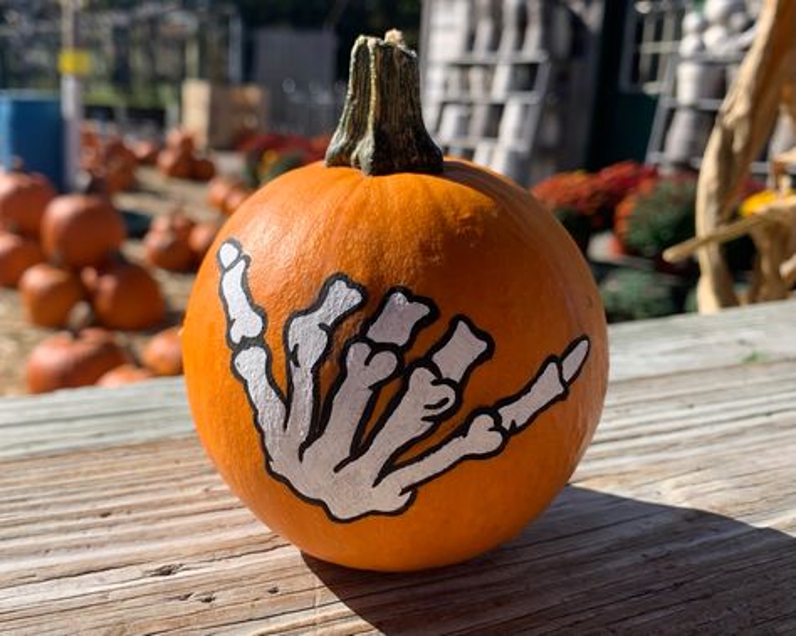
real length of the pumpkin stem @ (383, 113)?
Roughly 1.6 in
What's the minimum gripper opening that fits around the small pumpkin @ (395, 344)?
Roughly 4.6 in
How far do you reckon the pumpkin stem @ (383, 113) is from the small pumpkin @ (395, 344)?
Roughly 2.8 in
